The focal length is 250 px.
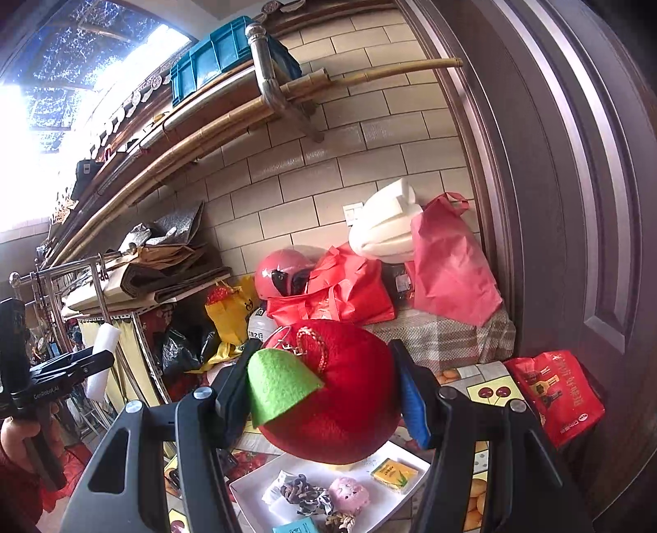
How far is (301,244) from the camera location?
110.3 cm

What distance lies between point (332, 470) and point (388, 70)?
0.993 m

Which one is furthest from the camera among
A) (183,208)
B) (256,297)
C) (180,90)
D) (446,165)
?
(183,208)

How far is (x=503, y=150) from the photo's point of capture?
51.0 centimetres

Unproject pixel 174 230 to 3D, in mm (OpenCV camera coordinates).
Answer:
(-672, -211, 968)

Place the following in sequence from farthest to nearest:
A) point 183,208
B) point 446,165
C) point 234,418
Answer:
1. point 183,208
2. point 446,165
3. point 234,418

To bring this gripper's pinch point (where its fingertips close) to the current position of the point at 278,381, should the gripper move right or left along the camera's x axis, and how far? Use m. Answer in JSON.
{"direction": "left", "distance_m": 0.017}

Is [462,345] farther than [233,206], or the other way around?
[233,206]

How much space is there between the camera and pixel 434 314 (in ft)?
2.307

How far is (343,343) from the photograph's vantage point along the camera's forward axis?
0.096 meters

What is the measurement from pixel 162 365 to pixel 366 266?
3.395 feet

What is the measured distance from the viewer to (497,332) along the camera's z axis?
1.964ft

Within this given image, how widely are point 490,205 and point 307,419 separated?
860 mm

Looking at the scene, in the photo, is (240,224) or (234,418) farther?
(240,224)

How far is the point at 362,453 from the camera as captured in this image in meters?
0.079

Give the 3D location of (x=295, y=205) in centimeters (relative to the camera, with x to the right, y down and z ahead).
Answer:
(-13.0, -31.5, 106.7)

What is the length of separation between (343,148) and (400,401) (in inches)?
41.45

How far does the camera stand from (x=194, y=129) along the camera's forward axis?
2.249 feet

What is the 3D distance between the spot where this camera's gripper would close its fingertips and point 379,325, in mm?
668

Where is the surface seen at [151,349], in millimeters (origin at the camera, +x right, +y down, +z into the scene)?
(-840, 347, 974)

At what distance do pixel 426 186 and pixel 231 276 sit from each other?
1000mm

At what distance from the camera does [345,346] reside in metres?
0.095

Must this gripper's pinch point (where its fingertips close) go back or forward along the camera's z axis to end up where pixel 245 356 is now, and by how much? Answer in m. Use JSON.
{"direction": "back", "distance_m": 0.032}

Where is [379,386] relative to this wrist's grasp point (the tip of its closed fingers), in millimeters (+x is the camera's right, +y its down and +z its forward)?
(19, 4, -43)

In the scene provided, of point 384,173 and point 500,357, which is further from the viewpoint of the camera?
point 384,173

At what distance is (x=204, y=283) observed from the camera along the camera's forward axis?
1006 millimetres

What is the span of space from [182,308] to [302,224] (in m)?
0.756
